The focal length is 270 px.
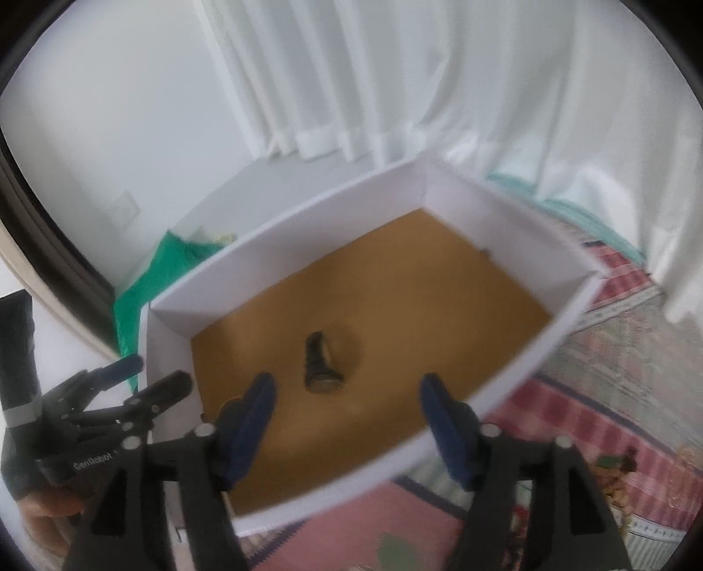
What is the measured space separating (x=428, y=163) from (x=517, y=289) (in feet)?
0.715

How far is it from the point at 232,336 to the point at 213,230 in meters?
0.362

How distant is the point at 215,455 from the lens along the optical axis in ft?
0.227

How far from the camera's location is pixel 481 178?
285 millimetres

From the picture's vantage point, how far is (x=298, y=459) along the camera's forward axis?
0.246 meters

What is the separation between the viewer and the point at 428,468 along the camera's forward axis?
0.215m

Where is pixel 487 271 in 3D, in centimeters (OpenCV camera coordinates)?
(18.8, -4.3, 32.2)

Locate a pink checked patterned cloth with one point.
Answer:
[606, 395]

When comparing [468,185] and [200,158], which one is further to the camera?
[200,158]

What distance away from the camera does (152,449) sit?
0.209 feet

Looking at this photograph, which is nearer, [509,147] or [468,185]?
[468,185]

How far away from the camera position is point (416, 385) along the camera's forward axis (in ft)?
0.863

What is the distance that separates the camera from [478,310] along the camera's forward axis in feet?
0.968

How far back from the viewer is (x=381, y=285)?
0.349m

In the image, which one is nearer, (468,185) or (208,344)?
(468,185)

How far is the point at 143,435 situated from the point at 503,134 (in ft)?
1.859

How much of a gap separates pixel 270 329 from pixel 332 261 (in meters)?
0.134

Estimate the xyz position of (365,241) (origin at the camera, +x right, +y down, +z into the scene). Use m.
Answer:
(0.028, -0.094, 0.401)

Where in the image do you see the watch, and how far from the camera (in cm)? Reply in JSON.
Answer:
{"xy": [320, 366], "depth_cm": 26.6}
